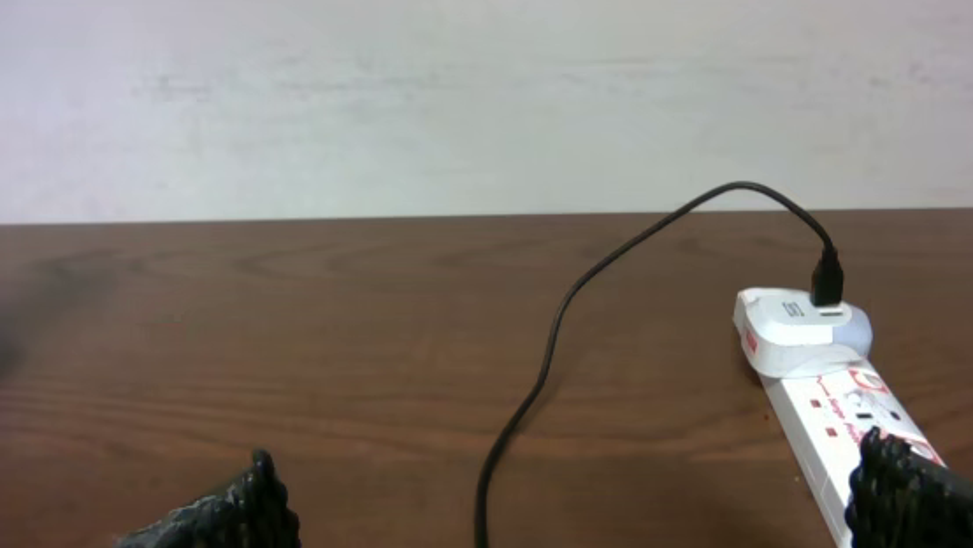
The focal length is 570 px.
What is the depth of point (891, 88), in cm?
54.6
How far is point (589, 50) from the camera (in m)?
0.534
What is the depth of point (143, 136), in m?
0.585
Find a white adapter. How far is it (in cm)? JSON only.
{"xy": [805, 341], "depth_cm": 32.3}
